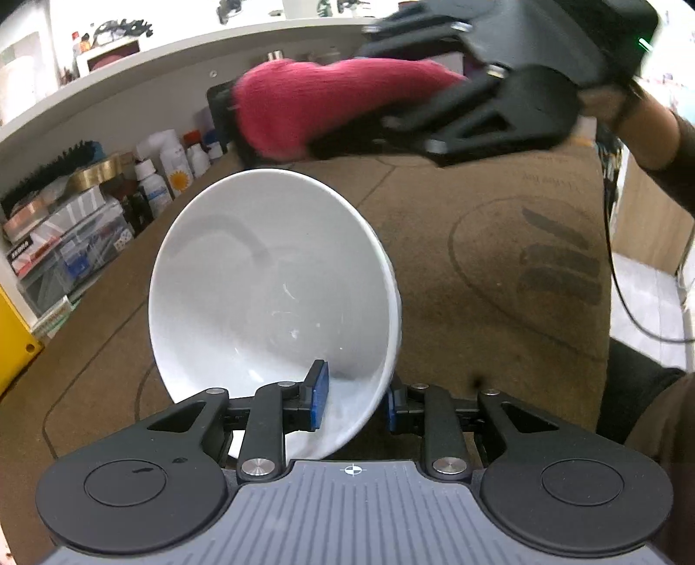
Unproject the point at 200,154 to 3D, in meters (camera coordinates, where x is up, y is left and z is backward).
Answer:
(0.216, 0.236, -0.428)

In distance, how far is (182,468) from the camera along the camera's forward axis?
0.05 meters

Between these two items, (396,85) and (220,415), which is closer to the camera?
(220,415)

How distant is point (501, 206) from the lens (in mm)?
295

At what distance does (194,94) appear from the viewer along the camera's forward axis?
0.44m

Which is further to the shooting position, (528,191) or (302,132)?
(528,191)

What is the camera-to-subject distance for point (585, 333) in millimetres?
172

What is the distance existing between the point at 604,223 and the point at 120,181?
60.8cm

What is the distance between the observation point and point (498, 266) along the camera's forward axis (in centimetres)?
22.8

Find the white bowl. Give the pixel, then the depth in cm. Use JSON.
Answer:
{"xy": [274, 313], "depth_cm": 15.6}

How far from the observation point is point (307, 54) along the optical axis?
0.55 meters

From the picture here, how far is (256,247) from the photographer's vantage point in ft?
0.48

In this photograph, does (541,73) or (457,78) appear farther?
(457,78)

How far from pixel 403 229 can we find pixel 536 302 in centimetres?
13.2

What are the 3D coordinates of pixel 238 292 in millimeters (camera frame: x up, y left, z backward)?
(1, 58, -154)

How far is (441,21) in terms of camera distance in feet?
0.44

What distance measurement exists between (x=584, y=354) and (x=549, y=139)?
12.7cm

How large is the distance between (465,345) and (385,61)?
0.16 meters
